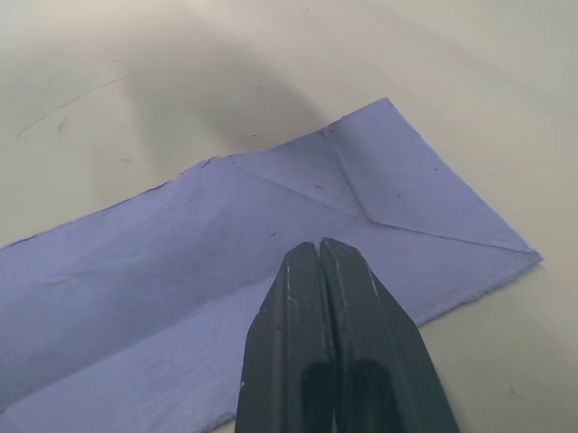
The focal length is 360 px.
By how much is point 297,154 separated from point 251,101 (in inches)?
2.01

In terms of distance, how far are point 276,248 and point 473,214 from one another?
0.059 meters

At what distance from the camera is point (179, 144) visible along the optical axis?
0.149m

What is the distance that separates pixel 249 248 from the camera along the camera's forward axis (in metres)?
0.106

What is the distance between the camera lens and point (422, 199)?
110 mm

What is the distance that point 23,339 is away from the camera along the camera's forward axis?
95 mm

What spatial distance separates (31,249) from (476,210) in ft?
0.456

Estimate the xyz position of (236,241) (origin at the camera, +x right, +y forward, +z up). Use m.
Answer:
(-0.016, 0.108, -0.008)

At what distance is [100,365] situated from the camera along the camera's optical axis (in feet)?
0.291

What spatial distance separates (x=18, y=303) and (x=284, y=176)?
0.088 m

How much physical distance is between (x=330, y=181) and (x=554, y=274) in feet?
0.226

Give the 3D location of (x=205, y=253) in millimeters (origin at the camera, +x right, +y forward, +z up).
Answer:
(-25, 106, -12)

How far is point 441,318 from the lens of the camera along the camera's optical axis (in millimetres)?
89

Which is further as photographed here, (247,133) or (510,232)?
(247,133)

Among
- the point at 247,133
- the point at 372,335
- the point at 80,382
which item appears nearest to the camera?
the point at 372,335

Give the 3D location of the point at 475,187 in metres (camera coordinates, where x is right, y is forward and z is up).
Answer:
(0.063, 0.119, 0.009)

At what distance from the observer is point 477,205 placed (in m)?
0.105

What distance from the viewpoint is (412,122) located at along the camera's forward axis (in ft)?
0.459

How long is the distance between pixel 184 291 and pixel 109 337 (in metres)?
0.022

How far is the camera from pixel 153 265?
0.104m

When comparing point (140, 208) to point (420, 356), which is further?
point (140, 208)

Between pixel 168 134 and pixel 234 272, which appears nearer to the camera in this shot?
pixel 234 272

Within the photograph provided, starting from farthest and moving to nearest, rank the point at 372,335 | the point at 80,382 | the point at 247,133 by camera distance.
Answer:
the point at 247,133 → the point at 80,382 → the point at 372,335
